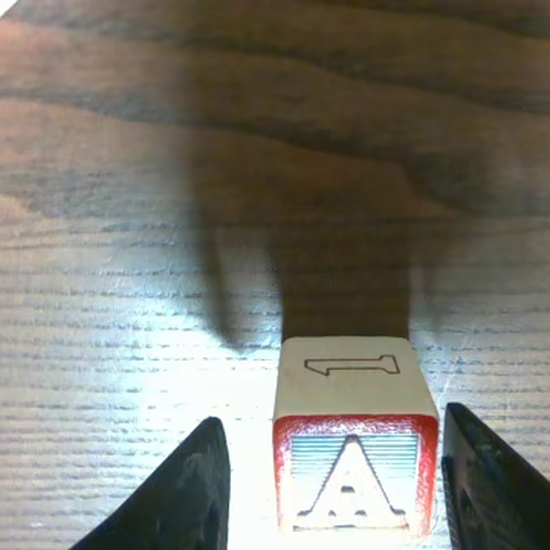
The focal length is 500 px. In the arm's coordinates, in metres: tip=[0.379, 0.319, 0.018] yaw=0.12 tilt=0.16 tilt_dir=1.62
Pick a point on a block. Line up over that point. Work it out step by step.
Block: at (355, 419)
Going straight down, the gripper lands at: (320, 454)
Gap right in the image ≈ 0.006 m
Gap up in the image ≈ 0.013 m
Image right, in the arm's axes = (cos(yaw), sin(yaw)) = (cos(0.12), sin(0.12)) = (0.993, 0.120)
Image up, in the arm's axes = (-sin(yaw), cos(yaw)) = (-0.120, 0.993)
Move = gap right × image right + gap up × image up = 0.006 × (0.993, 0.120) + 0.013 × (-0.120, 0.993) = (0.004, 0.014) m
New position = tip + move = (0.379, 0.319) + (0.004, 0.014) = (0.383, 0.333) m
Distance to move = √(0.004² + 0.014²) = 0.015 m
Lined up before moving (within 0.02 m)? 0.015 < 0.02, so yes
